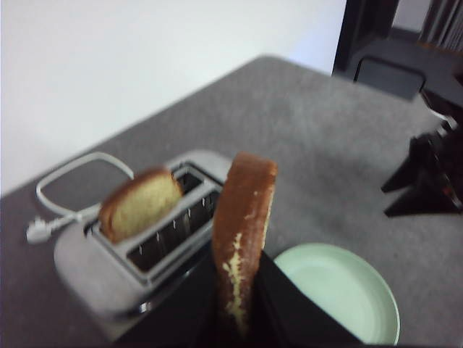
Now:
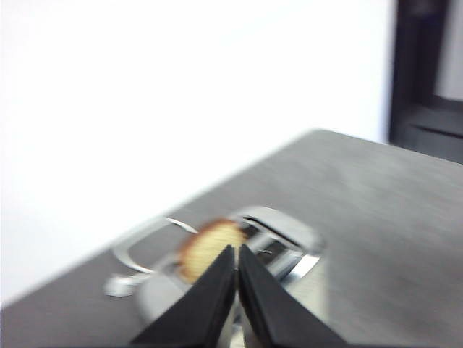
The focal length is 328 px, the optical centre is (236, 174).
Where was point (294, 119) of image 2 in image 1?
[245, 39]
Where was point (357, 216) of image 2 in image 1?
[304, 153]
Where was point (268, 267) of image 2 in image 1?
[210, 222]
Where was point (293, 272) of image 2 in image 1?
hidden
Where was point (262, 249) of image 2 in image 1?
[205, 201]
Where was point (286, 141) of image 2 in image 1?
[235, 65]
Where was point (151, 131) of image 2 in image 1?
[70, 47]
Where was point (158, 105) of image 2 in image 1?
[78, 13]
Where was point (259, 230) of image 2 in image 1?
[201, 179]
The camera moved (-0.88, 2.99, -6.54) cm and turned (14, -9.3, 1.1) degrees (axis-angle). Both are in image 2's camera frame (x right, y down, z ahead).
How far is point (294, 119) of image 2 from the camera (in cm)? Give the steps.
In image 1: (245, 39)
Lens distortion: small
Without the rotation = (245, 39) rotated by (-14, 9.3, -1.1) degrees = (295, 124)
Parallax in y = 124 - 119 = 5 px, too small to triangulate
Depth by eye: about 118.0 cm
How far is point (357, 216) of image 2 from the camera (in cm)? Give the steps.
In image 1: (304, 153)
Lens distortion: small
Without the rotation = (304, 153) rotated by (-14, 9.3, -1.1) degrees = (364, 233)
Parallax in y = 233 - 216 = 17 px
Pixels from centre = 233 - 174 = 59 px
Depth = (focal length * move down - pixels from centre * move ahead) / parallax = (328 * 2.99 - 59 * (-6.54)) / 17 = (980.72 - (-385.86)) / 17 = 1366.58 / 17 = 80.4 cm
